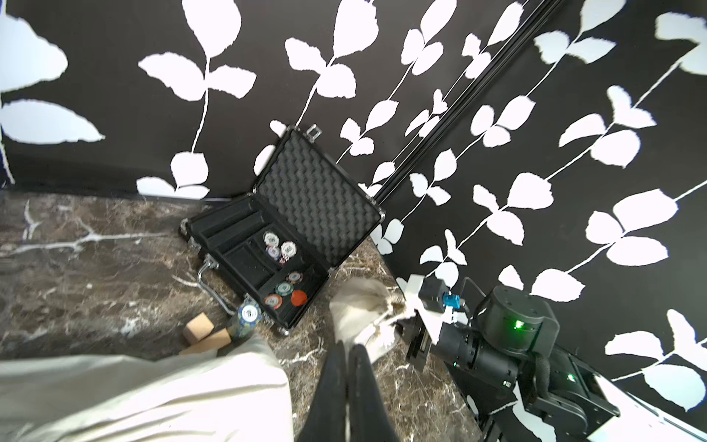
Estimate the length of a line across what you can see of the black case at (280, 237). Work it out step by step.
Physical size ≈ 33.0 cm
Edges: (228, 285), (349, 176)
Size in pixels = √((349 − 228)² + (285 − 176)²) = 163 px
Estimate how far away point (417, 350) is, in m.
0.347
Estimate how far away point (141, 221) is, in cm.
47.6
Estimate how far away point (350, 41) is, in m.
0.505
